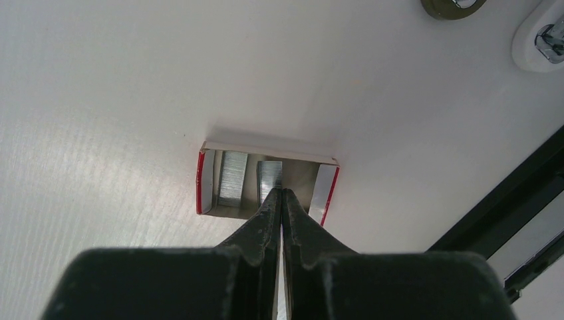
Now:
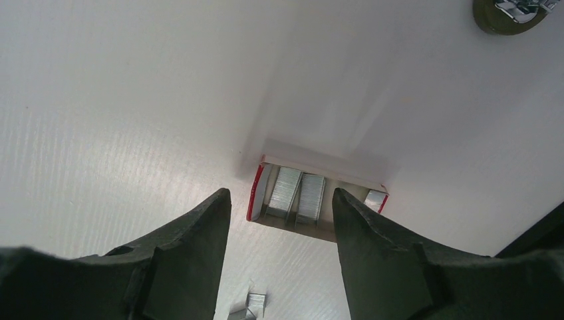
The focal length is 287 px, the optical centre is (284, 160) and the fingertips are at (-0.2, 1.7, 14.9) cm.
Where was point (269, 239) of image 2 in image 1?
[219, 229]
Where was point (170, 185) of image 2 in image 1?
[105, 173]
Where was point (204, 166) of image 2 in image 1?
[144, 150]
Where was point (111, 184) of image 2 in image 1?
[32, 172]
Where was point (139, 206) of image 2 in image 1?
[68, 197]
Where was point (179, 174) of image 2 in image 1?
[115, 160]
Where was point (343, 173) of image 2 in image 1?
[291, 150]
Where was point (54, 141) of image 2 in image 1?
out of view
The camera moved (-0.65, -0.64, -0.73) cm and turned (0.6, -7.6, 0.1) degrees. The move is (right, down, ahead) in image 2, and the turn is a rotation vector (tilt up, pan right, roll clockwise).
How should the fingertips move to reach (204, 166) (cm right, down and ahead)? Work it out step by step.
In image 1: (144, 150)
Lens distortion: small, but there's too little parallax to triangulate reliably
Estimated depth ≈ 15.8 cm
Right of the camera = (x − centre x) × depth ÷ focal length = (204 − 284) × 15.8 ÷ 287 = -4.4 cm
Down from the camera = (y − centre y) × depth ÷ focal length = (166 − 160) × 15.8 ÷ 287 = 0.3 cm
From the fingertips = (right, down, depth) − fingertips = (-4.4, 0.3, 15.8) − (-0.2, 1.7, 14.9) = (-4.2, -1.4, 0.9) cm
Between the fingers? no
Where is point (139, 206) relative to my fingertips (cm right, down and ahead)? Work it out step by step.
In image 1: (68, 197)
Lens distortion: small
With the camera's turn undone = (68, 197) rotated by (-0.6, 7.6, -0.1) degrees = (122, 197)
Disparity in x = 122 − 139 = -17 px
Pixels from centre = 122 − 284 = -162 px
Depth = (focal length × move right − pixels from centre × move ahead) ÷ disparity = (287 × (-0.65) − (-162) × (-0.73)) ÷ (-17) = (-186.55 − 118.26) ÷ (-17) = -304.81 ÷ (-17) = 17.9 cm
Right of the camera = (x − centre x) × depth ÷ focal length = (139 − 284) × 17.9 ÷ 287 = -9.0 cm
Down from the camera = (y − centre y) × depth ÷ focal length = (206 − 160) × 17.9 ÷ 287 = 2.9 cm
From the fingertips = (right, down, depth) − fingertips = (-9.0, 2.9, 17.9) − (-0.2, 1.7, 14.9) = (-8.8, 1.2, 3.0) cm
Between the fingers? no
